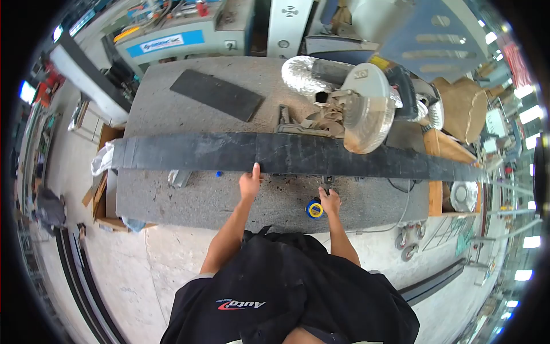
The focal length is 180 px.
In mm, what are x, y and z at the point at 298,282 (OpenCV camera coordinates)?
(33, 174, 247)

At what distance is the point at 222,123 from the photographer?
2.408 feet

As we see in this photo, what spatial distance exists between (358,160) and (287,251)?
1.656ft

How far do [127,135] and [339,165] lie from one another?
1.05 meters

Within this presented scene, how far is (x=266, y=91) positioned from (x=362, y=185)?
0.65 metres

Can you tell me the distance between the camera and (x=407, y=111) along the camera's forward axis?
327mm

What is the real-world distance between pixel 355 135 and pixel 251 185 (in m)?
0.36

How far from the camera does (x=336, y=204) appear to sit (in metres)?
0.64

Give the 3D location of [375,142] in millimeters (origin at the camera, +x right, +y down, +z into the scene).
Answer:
(245, -83, 390)

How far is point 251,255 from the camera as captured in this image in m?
0.35

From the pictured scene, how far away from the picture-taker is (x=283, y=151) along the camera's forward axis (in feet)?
2.09

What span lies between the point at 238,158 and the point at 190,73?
595 mm

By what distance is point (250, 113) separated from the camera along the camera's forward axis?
740 mm

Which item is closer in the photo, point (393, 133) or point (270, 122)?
point (270, 122)

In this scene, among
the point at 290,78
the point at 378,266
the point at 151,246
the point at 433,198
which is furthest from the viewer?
the point at 378,266

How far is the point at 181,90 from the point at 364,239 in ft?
6.29

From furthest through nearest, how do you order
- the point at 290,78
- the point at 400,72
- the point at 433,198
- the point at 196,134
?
the point at 433,198
the point at 290,78
the point at 196,134
the point at 400,72

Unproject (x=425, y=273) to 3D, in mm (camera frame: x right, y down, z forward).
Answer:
(2108, 1399, 1542)

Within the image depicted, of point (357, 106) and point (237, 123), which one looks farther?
point (237, 123)

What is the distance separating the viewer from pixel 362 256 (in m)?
1.51

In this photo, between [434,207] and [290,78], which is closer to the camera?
[290,78]

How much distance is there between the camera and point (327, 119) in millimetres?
697

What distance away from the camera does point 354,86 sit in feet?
1.52
